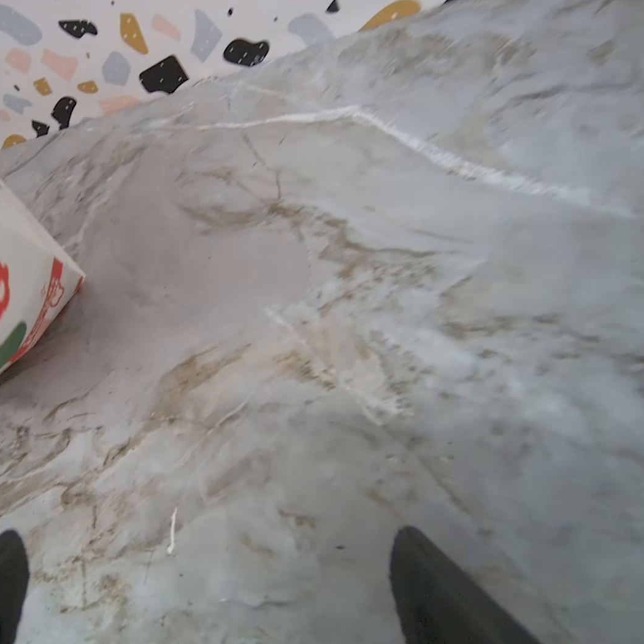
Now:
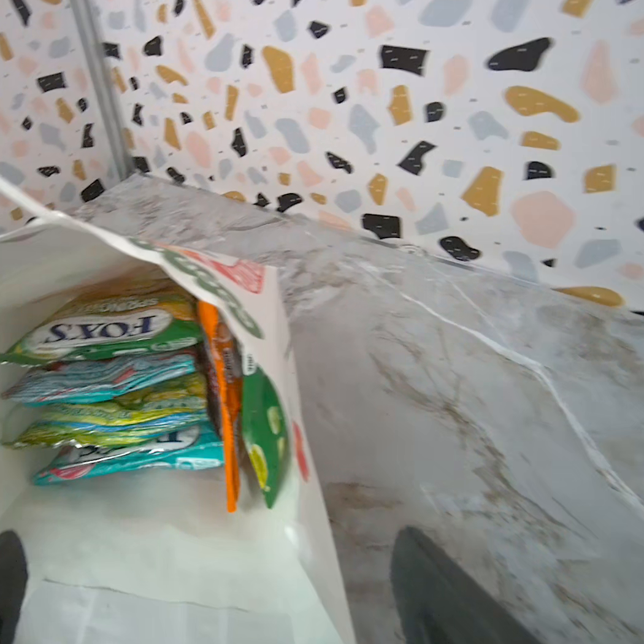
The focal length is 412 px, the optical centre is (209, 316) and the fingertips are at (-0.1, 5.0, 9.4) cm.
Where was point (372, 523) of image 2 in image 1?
[221, 391]
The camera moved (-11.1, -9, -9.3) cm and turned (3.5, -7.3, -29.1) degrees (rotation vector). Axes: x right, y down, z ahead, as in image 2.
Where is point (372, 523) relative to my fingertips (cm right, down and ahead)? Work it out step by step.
In image 1: (221, 391)
Lens distortion: small
Without the rotation = (221, 391) rotated by (-3.5, 7.3, 29.1) degrees = (227, 426)
Parallax in x = 227 - 372 = -145 px
Pixels from centre = 227 - 209 = 18 px
Depth = (focal length * move right - pixels from centre * move ahead) / parallax = (412 * (-11.1) - 18 * (-9.3)) / (-145) = (-4573.2 - (-167.4)) / (-145) = -4405.8 / (-145) = 30.4 cm
Right of the camera ~ 12.0 cm
Down from the camera ~ 14.3 cm
Offset = (right, down, depth) - fingertips = (12.0, 14.3, 30.4) - (-0.1, 5.0, 9.4) = (12.1, 9.3, 21.0) cm
Between the fingers? no
